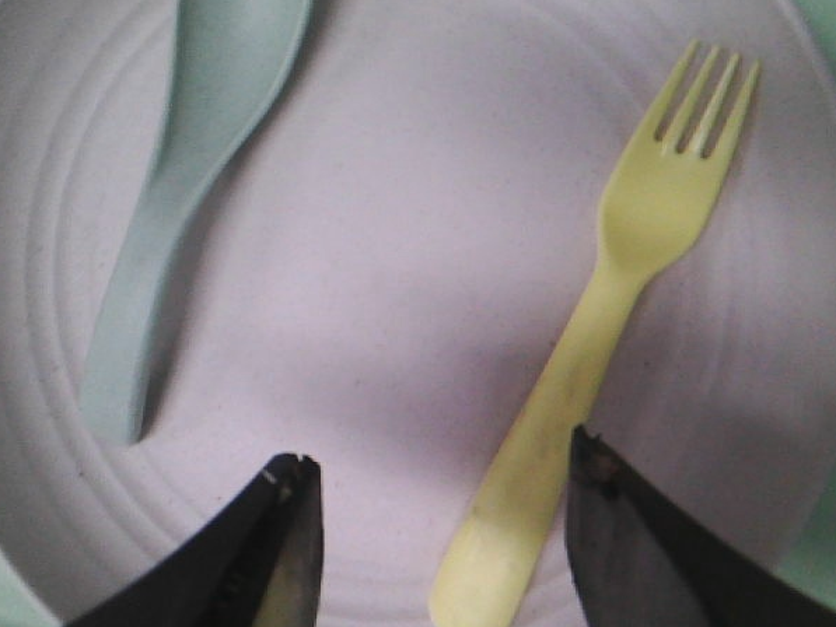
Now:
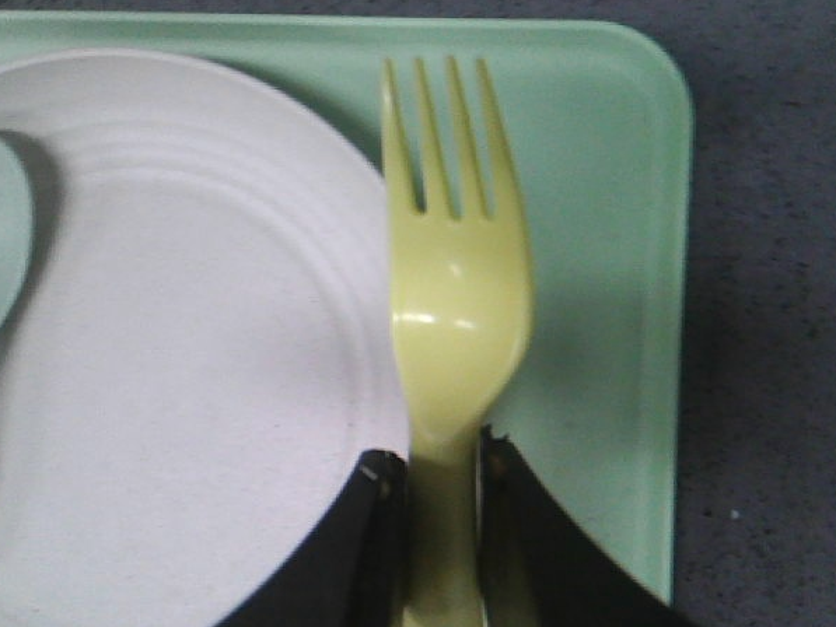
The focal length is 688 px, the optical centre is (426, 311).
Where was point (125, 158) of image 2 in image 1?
out of view
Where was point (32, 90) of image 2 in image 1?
out of view
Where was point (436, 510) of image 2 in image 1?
moved
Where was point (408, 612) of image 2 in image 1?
moved
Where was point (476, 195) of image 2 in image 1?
moved
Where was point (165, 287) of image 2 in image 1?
[445, 132]
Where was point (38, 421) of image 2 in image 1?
[265, 266]
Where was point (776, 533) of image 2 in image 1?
out of view
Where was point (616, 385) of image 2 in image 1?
out of view
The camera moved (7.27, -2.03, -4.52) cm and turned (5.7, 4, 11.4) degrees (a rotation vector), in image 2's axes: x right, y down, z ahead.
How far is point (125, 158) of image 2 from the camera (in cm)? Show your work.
Match in image 1: out of view, so can't triangulate
Depth by eye ≈ 23.5 cm
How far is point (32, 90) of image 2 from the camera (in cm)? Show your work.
Match in image 1: out of view, so can't triangulate
Depth by eye ≈ 23.7 cm
